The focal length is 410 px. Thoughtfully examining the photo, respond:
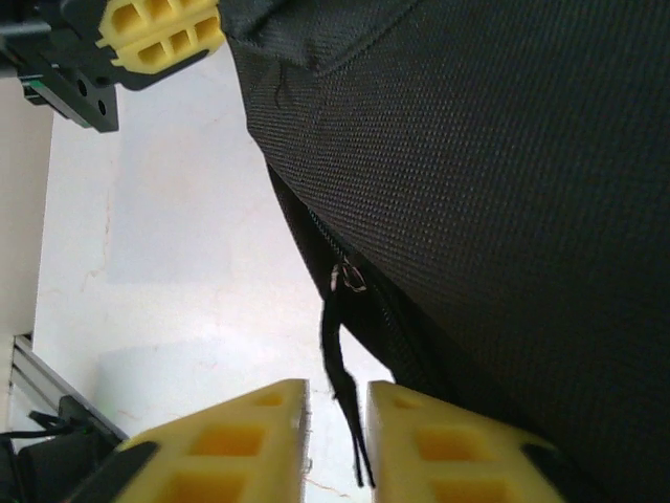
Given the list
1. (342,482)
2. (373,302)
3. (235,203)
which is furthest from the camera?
(235,203)

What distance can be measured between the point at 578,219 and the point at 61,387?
1.976 ft

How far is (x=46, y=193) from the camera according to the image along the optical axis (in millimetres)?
605

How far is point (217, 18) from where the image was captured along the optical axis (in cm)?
15.6

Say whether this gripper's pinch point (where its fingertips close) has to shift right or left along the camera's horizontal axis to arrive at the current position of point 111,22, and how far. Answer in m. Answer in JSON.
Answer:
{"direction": "left", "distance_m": 0.074}

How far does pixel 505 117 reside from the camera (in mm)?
69

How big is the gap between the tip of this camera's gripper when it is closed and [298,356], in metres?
0.175

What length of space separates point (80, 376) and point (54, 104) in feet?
1.357

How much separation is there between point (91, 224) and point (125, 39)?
388 mm

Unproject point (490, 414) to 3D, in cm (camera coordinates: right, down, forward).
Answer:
(3.1, 3.3, 8.1)

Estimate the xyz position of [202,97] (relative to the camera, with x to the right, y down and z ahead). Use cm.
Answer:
(-10.8, -12.7, 34.1)

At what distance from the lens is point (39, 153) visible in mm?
590

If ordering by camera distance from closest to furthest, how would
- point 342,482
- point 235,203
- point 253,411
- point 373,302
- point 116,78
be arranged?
point 253,411 < point 373,302 < point 116,78 < point 342,482 < point 235,203

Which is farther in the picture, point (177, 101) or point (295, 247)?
point (177, 101)

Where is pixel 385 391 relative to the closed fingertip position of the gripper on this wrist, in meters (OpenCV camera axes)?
(0.009, -0.006, -0.011)

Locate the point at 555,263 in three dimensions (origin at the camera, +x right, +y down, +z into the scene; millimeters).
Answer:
(34, 2, 63)

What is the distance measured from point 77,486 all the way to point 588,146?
1.628ft

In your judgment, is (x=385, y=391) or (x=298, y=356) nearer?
(x=385, y=391)

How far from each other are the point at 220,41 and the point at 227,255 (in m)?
0.174

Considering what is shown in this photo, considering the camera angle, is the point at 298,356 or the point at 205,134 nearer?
the point at 298,356

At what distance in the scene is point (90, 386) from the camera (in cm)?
45.2

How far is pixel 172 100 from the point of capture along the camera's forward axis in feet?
1.216

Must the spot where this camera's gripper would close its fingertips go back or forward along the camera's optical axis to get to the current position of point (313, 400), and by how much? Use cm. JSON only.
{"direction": "forward", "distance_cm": 16.1}

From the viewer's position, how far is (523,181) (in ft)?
0.218

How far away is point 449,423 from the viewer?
0.071 m

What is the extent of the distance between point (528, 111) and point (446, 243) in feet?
0.086

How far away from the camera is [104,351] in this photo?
43.4 centimetres
